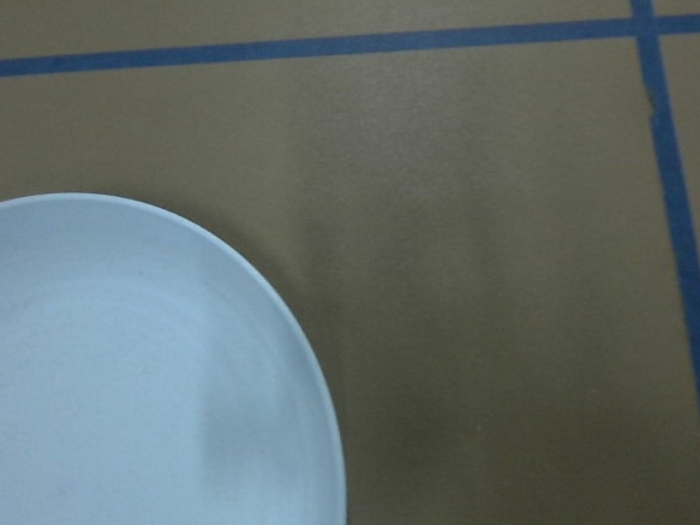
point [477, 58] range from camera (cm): 25.6
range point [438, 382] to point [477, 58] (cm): 14.8
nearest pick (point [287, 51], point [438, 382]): point [438, 382]
